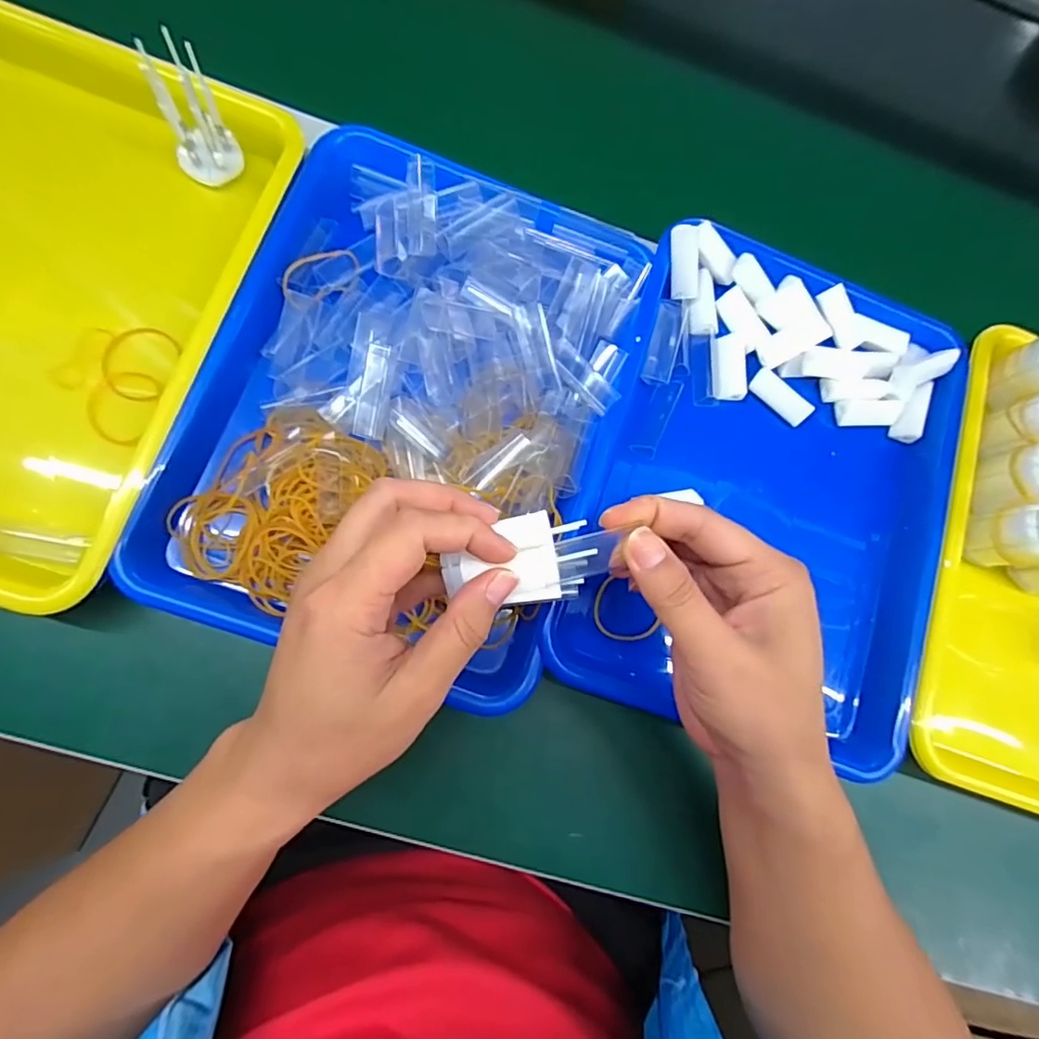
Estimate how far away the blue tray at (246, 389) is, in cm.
35.0
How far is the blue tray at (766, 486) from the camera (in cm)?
38.9
